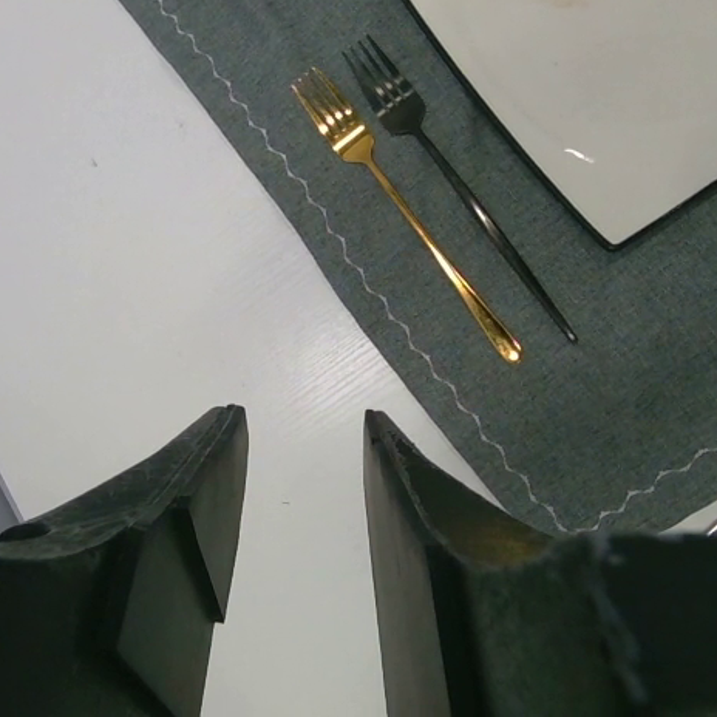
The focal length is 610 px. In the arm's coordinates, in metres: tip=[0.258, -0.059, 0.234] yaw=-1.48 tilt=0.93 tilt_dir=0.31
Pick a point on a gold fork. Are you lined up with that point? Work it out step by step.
Gold fork: pixel (333, 113)
Where the gripper would land if lowered vertically: (421, 382)
Error right in the picture ~ -0.053 m
Error up in the picture ~ 0.166 m
Picture right, in the arm's axes = (cos(yaw), sin(yaw)) = (cos(-1.48), sin(-1.48)) = (0.091, -0.996)
Picture up, in the arm's axes = (-sin(yaw), cos(yaw)) = (0.996, 0.091)
Move = error right * picture right + error up * picture up = -0.053 * (0.091, -0.996) + 0.166 * (0.996, 0.091) = (0.161, 0.068) m
New position = tip + move = (0.258, -0.059) + (0.161, 0.068) = (0.419, 0.009) m
Length of the move = sqrt(0.161**2 + 0.068**2) = 0.175 m
Lined up (within 0.02 m)? 0.175 >= 0.02, so no
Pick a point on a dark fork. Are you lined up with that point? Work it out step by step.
Dark fork: pixel (397, 105)
Where the gripper would land if lowered vertically: (421, 382)
Error right in the picture ~ -0.013 m
Error up in the picture ~ 0.167 m
Picture right, in the arm's axes = (cos(yaw), sin(yaw)) = (cos(-1.48), sin(-1.48)) = (0.091, -0.996)
Picture up, in the arm's axes = (-sin(yaw), cos(yaw)) = (0.996, 0.091)
Move = error right * picture right + error up * picture up = -0.013 * (0.091, -0.996) + 0.167 * (0.996, 0.091) = (0.165, 0.028) m
New position = tip + move = (0.258, -0.059) + (0.165, 0.028) = (0.423, -0.031) m
Length of the move = sqrt(0.165**2 + 0.028**2) = 0.167 m
Lined up (within 0.02 m)? 0.167 >= 0.02, so no
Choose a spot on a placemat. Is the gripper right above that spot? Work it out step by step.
Placemat: pixel (628, 427)
Where the gripper would land if lowered vertically: (421, 382)
Error right in the picture ~ 0.114 m
Error up in the picture ~ -0.022 m
Picture right, in the arm's axes = (cos(yaw), sin(yaw)) = (cos(-1.48), sin(-1.48)) = (0.091, -0.996)
Picture up, in the arm's axes = (-sin(yaw), cos(yaw)) = (0.996, 0.091)
Move = error right * picture right + error up * picture up = 0.114 * (0.091, -0.996) + (-0.022) * (0.996, 0.091) = (-0.012, -0.116) m
New position = tip + move = (0.258, -0.059) + (-0.012, -0.116) = (0.246, -0.175) m
Length of the move = sqrt((-0.012)**2 + (-0.116)**2) = 0.117 m
Lined up (within 0.02 m)? 0.117 >= 0.02, so no
